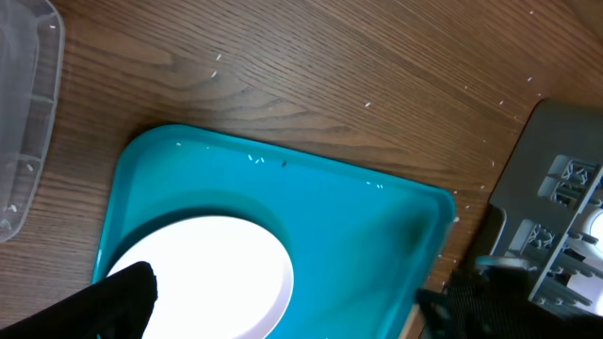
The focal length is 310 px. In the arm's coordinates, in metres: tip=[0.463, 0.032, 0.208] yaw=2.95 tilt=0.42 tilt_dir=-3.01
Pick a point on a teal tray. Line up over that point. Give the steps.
Teal tray: pixel (359, 221)
Going straight down, the gripper lands at: (213, 141)
Error right in the image ≈ 0.165 m
Error up in the image ≈ -0.116 m
Image right, in the arm's axes = (cos(yaw), sin(yaw)) = (cos(2.95), sin(2.95)) = (-0.982, 0.190)
Image up, in the arm's axes = (-sin(yaw), cos(yaw)) = (-0.190, -0.982)
Move = error right × image right + error up × image up = 0.165 × (-0.982, 0.190) + (-0.116) × (-0.190, -0.982) = (-0.140, 0.145) m
Goal = tip + move = (0.463, 0.032) + (-0.140, 0.145) = (0.323, 0.177) m
Length of the move = √((-0.140)² + 0.145²) = 0.202 m
Lined up to begin with (within 0.02 m)? 0.202 ≥ 0.02, so no
